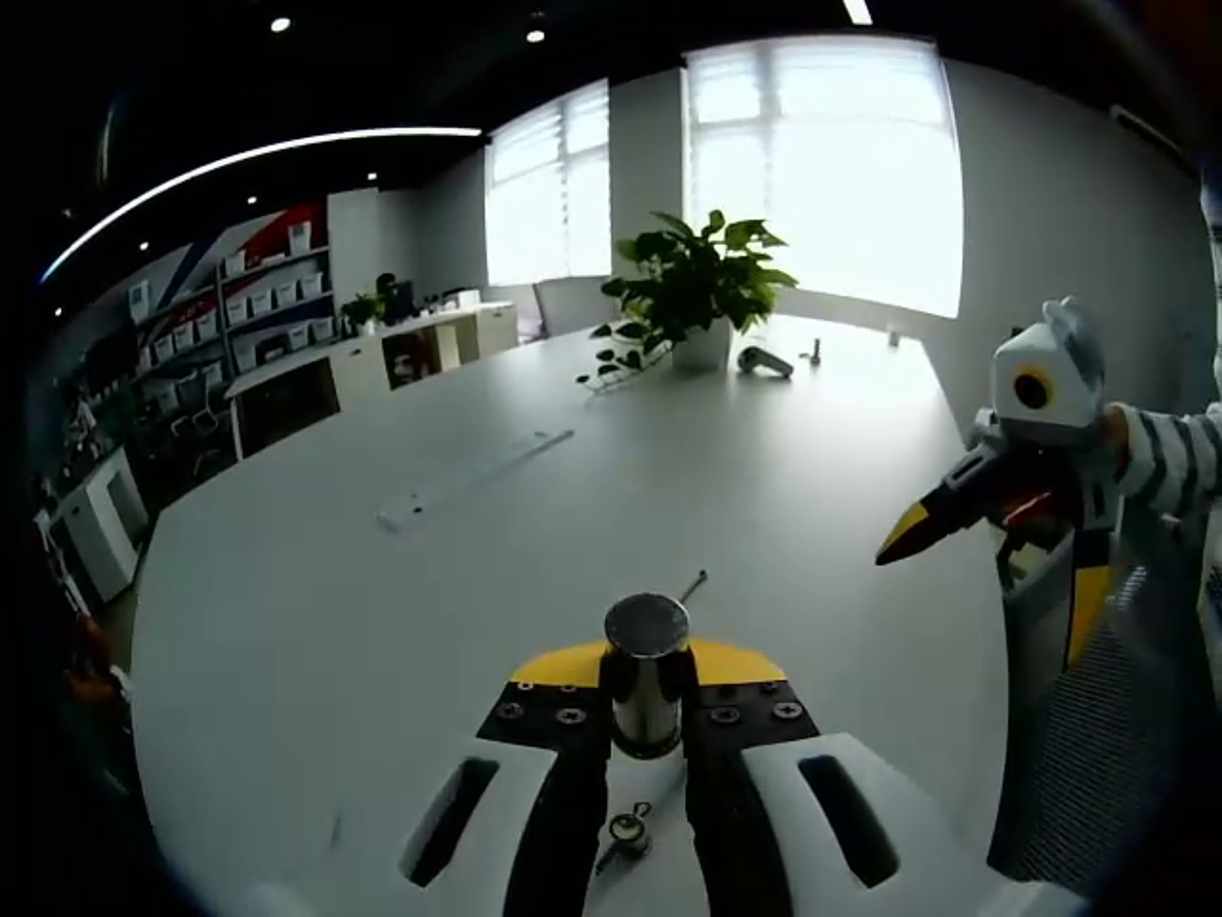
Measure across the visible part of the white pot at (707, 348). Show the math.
Actual span ~ 11.8 cm
Opposite edges: (676, 344), (730, 344)
Span in the image = 730 - 676 = 54 px
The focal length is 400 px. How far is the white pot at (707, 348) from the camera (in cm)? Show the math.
Distance = focal length * actual span / span in the image = 400 * 11.8 / 54 = 87.4 cm
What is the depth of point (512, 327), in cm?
303.3
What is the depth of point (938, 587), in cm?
27.7
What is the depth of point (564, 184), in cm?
280.3
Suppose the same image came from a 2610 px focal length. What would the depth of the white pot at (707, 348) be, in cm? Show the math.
Distance = focal length * actual span / span in the image = 2610 * 11.8 / 54 = 570.3 cm
